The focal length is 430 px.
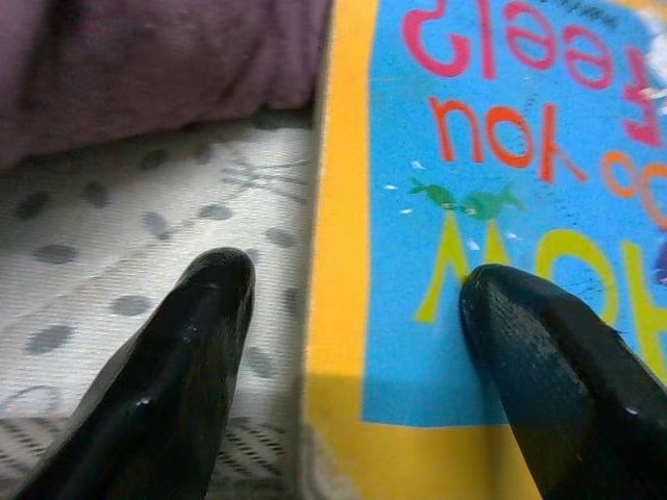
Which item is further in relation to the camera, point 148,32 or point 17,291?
point 17,291

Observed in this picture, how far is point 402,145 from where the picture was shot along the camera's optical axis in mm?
115

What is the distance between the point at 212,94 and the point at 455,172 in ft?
0.22

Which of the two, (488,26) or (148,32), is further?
(488,26)

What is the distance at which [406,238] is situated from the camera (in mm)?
106

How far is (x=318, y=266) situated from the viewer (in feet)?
0.31

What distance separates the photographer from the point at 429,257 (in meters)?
0.11

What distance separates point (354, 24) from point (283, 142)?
0.04 m

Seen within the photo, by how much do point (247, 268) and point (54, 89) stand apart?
0.167ft

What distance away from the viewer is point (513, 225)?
0.389 feet

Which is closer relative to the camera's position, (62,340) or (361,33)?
(62,340)

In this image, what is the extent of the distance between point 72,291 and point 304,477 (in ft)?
0.23

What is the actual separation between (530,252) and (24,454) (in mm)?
128

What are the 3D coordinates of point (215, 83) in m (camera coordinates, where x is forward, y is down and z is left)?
(0.101, -0.039, 0.029)

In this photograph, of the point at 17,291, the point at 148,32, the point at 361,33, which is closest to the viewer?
the point at 148,32

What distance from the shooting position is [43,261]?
0.332 feet

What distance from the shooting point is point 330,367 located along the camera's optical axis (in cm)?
9.0

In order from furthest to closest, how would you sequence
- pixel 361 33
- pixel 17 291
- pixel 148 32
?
pixel 361 33
pixel 17 291
pixel 148 32

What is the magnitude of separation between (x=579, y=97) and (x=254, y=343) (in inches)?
5.17

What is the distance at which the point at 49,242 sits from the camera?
10.3cm

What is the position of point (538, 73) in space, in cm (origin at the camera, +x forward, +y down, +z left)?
(13.9, -5.8, -6.6)

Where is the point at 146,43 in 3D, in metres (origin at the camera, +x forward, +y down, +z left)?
(0.078, -0.038, 0.035)

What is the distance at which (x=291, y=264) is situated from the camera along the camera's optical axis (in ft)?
0.38
